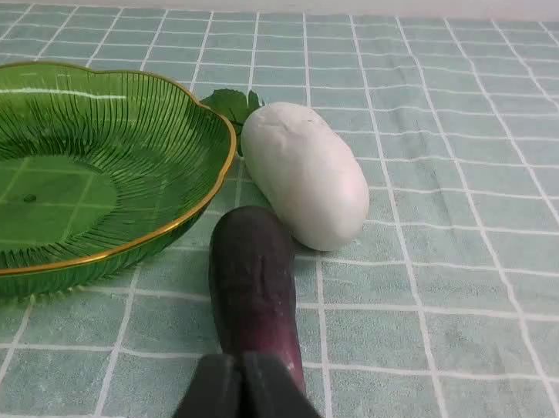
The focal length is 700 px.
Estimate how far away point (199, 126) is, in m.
0.46
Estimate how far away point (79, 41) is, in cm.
68.2
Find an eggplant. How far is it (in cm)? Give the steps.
Location: (253, 281)
Edge pixels: (212, 303), (295, 298)
Size in pixels = sqrt((295 - 212)**2 + (303 - 298)**2) = 83 px
Physical size ~ 3.8 cm
Distance from the camera = focal length * physical size / size in pixels = 700 * 3.8 / 83 = 32.0 cm
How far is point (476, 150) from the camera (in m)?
0.49
